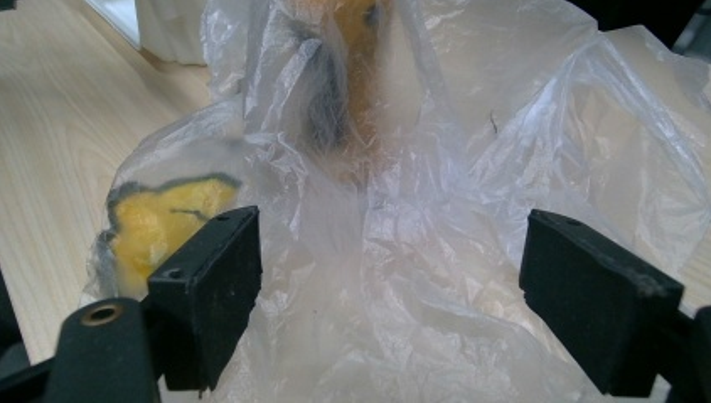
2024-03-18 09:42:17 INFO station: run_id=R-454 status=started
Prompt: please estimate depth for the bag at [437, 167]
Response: Looks like 0.255 m.

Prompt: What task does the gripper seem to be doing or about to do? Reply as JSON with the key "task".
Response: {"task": "reaching to grasp or handle a plastic bag on a table"}

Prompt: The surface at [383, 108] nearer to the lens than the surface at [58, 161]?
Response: yes

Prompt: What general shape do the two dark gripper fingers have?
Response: The gripper fingers are blocky and roughly rectangular, with angled edges.

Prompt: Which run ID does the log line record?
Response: The log line records the run ID R-454.

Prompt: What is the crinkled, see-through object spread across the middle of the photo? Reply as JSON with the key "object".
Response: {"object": "plastic bag"}

